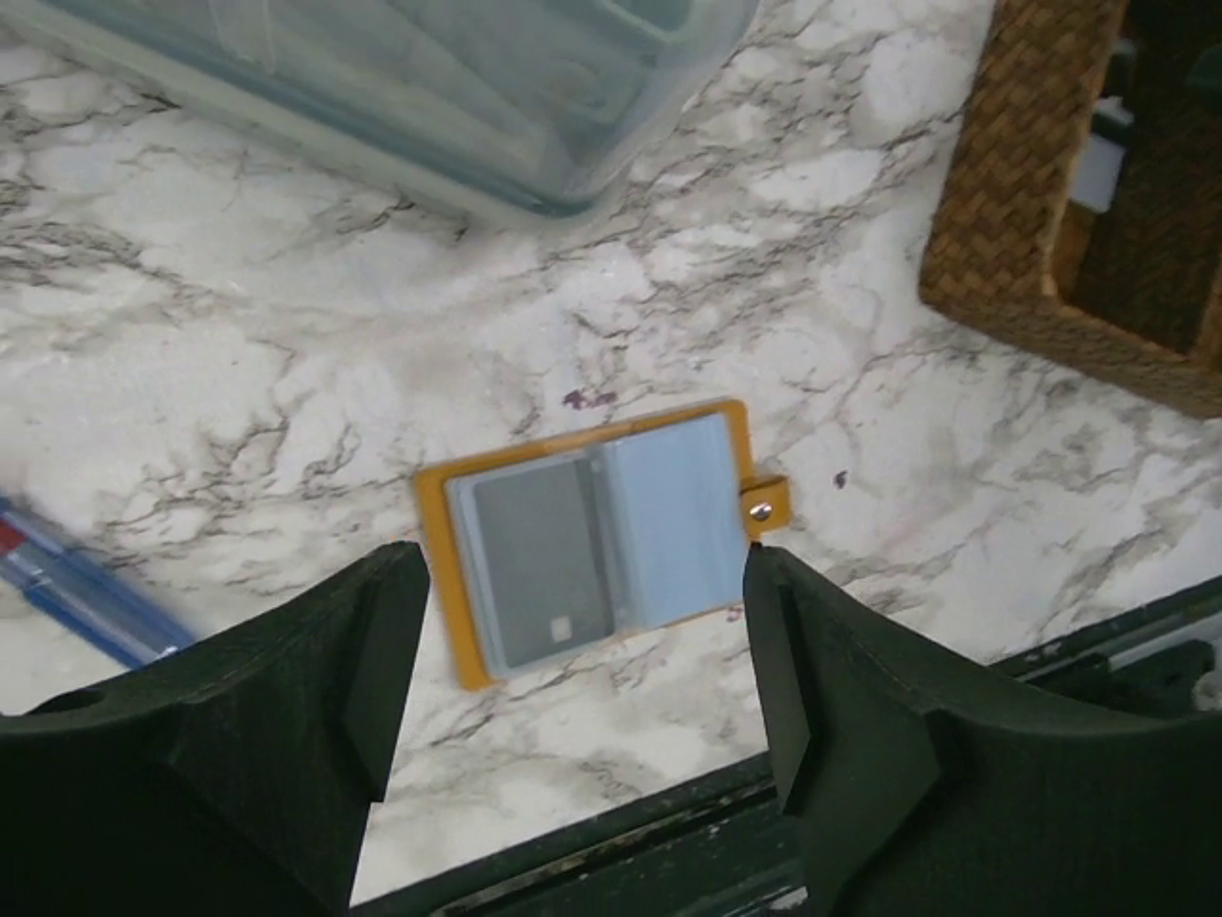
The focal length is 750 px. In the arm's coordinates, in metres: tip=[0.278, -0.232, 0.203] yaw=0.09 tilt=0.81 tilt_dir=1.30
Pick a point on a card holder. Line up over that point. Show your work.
Card holder: at (596, 541)
Going straight down, the gripper lands at: (453, 460)
Offset right in the image ≈ 0.062 m
Offset up in the image ≈ -0.039 m
Image right, in the arm's axes = (cos(yaw), sin(yaw)) = (cos(0.09), sin(0.09)) = (0.996, 0.090)
Image up, in the arm's axes = (-sin(yaw), cos(yaw)) = (-0.090, 0.996)
Move = offset right × image right + offset up × image up = 0.062 × (0.996, 0.090) + (-0.039) × (-0.090, 0.996) = (0.065, -0.033) m
Target = tip + move = (0.278, -0.232) + (0.065, -0.033) = (0.343, -0.265) m
Length of the move = √(0.065² + (-0.033)²) = 0.073 m
Already lined up (within 0.02 m)? 0.073 ≥ 0.02, so no
